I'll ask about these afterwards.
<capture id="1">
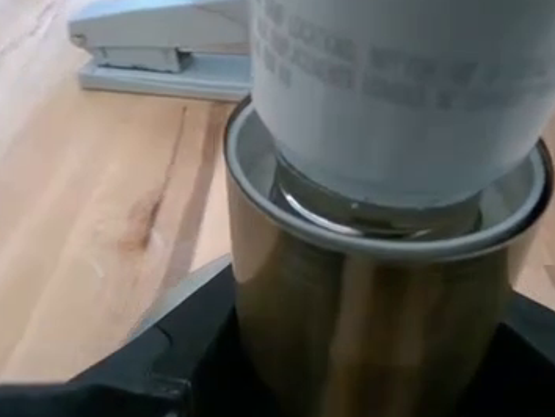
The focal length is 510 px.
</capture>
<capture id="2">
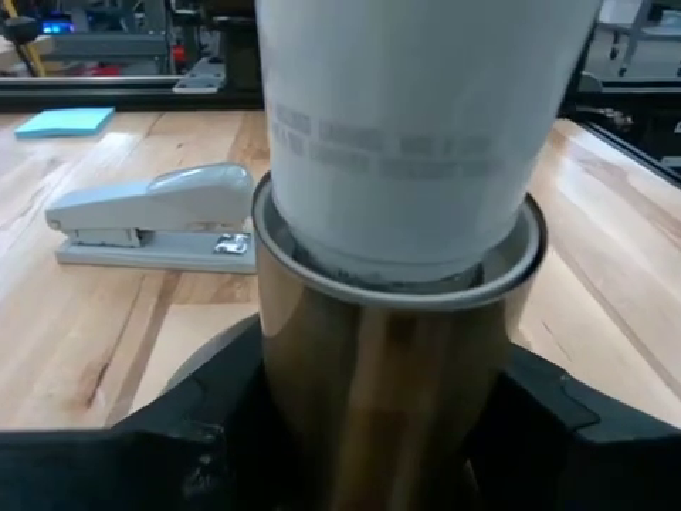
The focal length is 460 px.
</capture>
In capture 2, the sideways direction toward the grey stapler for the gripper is left.
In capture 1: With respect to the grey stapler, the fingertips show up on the right side of the frame.
